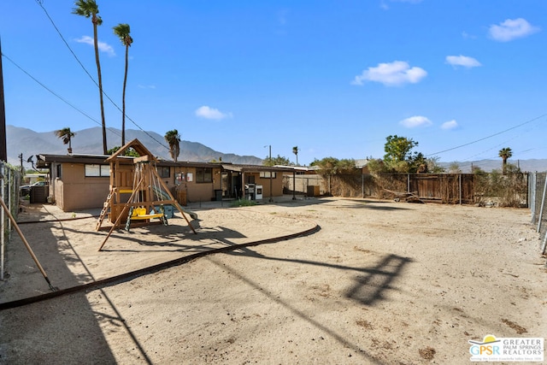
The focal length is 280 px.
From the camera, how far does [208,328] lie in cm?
316

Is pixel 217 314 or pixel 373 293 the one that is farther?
pixel 373 293

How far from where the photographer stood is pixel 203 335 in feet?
9.93

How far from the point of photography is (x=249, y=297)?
3.97 metres

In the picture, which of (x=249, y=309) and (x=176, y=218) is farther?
(x=176, y=218)

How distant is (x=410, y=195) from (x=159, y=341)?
63.8ft

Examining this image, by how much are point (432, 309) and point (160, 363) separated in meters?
3.26

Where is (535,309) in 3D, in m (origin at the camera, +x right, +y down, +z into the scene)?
(3.41, 1.64, 3.66)

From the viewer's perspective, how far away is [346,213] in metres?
13.3

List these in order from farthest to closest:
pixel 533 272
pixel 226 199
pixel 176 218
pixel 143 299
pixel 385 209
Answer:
pixel 226 199, pixel 385 209, pixel 176 218, pixel 533 272, pixel 143 299

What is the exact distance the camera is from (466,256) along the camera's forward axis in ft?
19.8

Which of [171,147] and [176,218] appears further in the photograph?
[171,147]

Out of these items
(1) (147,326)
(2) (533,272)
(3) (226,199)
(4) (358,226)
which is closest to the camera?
(1) (147,326)

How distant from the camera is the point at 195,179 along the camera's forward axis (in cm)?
1805

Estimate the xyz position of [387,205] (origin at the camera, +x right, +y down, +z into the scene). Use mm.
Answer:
(6838, 1383, 16891)

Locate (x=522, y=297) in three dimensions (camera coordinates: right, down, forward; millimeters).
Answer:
(3536, 1638, 4000)

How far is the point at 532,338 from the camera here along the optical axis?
9.81 feet

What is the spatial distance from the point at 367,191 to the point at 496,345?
1945 centimetres

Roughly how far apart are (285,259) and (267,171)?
14.9 meters

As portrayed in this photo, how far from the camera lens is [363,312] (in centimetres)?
354

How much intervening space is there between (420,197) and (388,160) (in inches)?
633

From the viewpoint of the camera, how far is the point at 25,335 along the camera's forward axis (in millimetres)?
2965

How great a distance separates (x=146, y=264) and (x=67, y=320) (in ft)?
6.35
